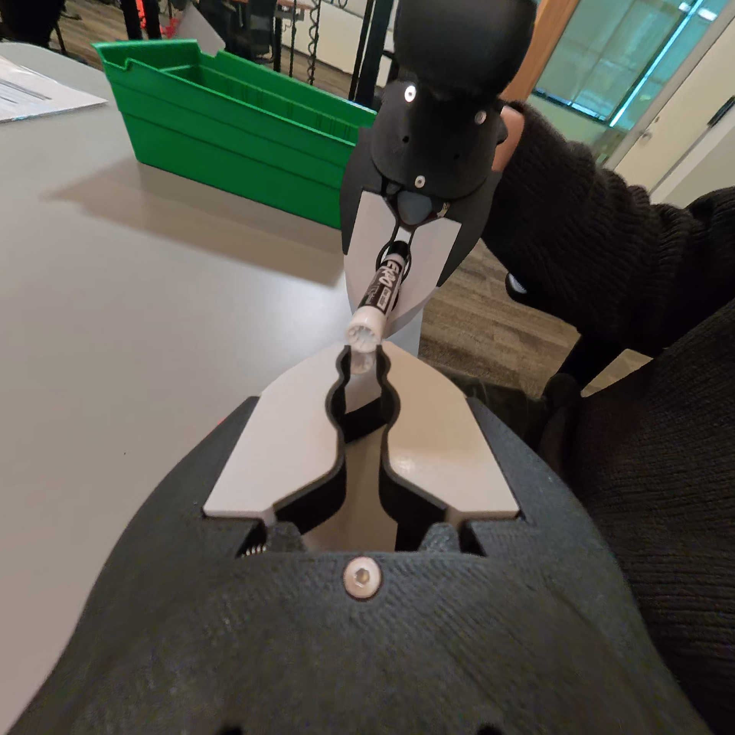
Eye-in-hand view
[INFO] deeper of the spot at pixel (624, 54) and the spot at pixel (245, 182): spot at pixel (624, 54)
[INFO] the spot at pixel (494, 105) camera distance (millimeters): 166
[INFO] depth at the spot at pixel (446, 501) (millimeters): 66
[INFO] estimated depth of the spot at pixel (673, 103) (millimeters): 2486
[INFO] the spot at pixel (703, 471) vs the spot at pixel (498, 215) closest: spot at pixel (703, 471)
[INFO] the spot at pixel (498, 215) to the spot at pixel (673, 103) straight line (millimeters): 3787
